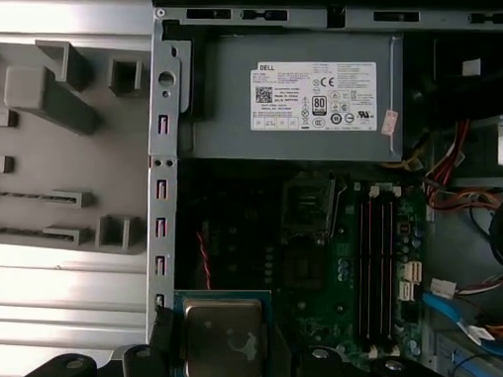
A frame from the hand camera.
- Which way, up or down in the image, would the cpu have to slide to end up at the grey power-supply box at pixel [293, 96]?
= up
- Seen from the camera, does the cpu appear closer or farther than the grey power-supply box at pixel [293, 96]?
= closer
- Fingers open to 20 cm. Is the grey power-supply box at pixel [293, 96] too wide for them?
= no
